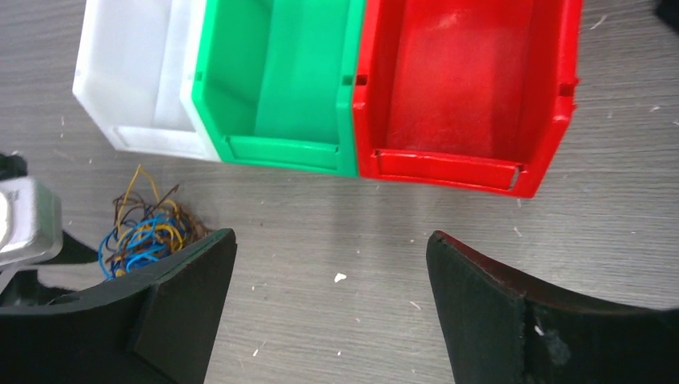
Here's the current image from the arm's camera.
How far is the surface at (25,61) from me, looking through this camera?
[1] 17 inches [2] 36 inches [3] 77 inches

1

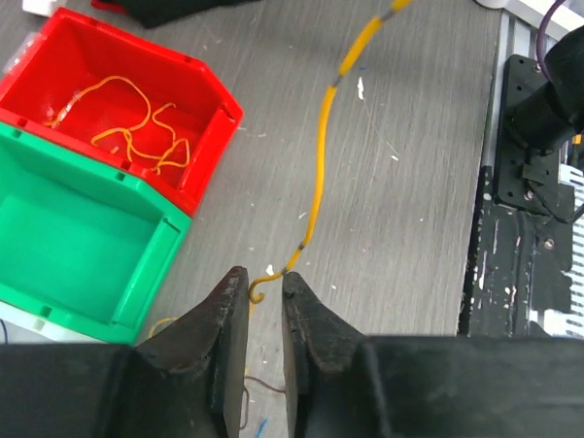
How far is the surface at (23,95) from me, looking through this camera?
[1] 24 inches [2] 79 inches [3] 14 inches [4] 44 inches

3

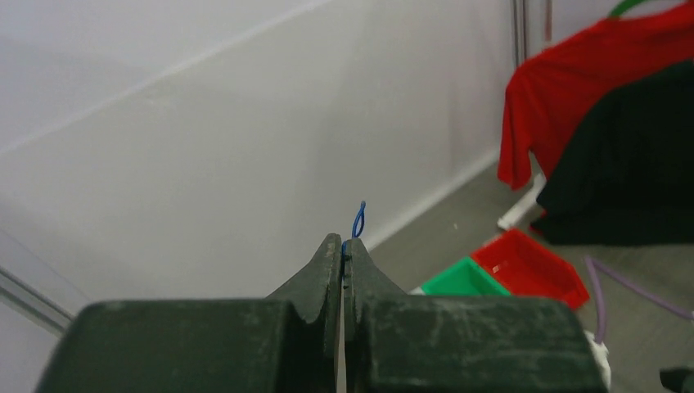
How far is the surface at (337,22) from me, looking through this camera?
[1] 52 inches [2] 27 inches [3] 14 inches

2

